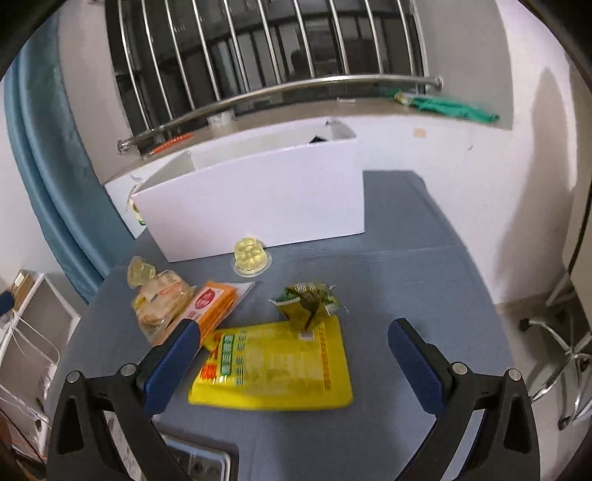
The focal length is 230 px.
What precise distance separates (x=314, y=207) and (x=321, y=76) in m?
0.715

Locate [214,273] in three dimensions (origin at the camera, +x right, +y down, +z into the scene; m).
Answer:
(-0.096, 0.023, 0.270)

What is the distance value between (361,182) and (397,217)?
9.5 cm

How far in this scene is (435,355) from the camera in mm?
68

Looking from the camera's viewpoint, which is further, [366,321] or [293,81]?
[293,81]

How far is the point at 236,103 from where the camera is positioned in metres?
0.730

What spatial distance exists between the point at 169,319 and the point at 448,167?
22.34 inches

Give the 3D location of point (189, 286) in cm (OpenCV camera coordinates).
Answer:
(-12.2, 3.7, 25.1)

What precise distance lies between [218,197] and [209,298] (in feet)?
0.361

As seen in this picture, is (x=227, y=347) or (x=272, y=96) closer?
(x=227, y=347)

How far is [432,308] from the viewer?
0.577 feet

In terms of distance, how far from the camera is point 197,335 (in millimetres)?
99

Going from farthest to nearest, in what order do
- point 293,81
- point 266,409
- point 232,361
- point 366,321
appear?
point 293,81 → point 366,321 → point 232,361 → point 266,409

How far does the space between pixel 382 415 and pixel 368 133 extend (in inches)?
17.29

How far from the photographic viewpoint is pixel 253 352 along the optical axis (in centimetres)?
16.1

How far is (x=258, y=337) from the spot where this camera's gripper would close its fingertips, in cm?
6.0

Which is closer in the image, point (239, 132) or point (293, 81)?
point (239, 132)

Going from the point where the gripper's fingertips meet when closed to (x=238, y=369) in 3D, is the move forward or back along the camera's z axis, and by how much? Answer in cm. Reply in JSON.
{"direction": "forward", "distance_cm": 2.1}

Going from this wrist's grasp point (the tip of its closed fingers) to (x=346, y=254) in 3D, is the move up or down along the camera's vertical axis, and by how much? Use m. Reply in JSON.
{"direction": "up", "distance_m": 0.037}

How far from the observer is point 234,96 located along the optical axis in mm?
704

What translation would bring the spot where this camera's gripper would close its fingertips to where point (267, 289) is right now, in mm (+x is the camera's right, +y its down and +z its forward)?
(-26, 0, 105)

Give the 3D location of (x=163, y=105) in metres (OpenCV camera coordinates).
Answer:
(-0.586, -0.685, 0.750)

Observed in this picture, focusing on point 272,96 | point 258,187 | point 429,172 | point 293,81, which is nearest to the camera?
point 258,187

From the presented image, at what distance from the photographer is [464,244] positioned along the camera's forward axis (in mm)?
223

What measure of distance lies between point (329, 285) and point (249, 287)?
0.079 metres

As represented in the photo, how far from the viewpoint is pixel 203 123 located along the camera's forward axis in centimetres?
86.4

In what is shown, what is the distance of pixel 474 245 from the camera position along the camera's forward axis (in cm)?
50.3
